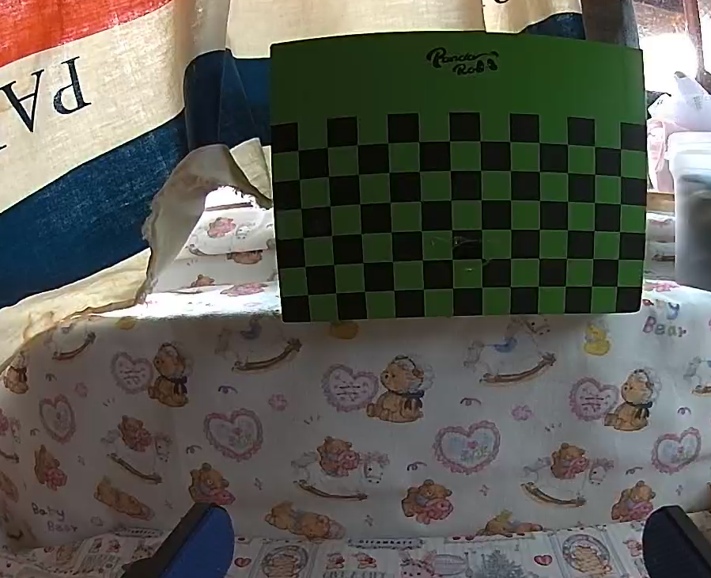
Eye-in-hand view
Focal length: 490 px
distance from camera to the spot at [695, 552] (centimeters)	6.1
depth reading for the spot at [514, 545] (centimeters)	23.9
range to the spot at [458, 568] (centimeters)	22.8
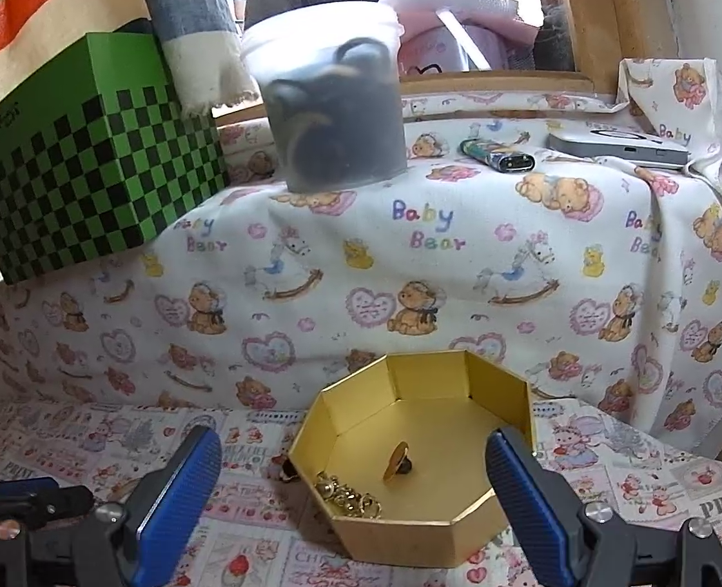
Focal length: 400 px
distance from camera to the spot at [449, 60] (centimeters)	32.7
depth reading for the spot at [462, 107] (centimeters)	26.8
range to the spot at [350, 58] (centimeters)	17.9
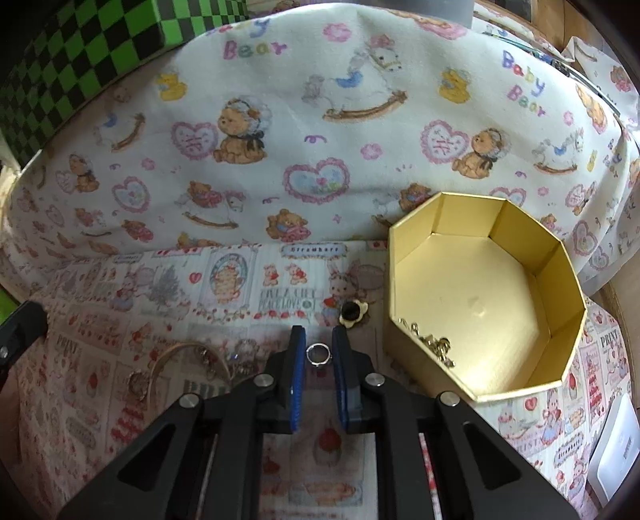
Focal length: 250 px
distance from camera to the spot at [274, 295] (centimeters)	14.7
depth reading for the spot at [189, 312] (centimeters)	14.5
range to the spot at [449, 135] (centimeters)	10.0
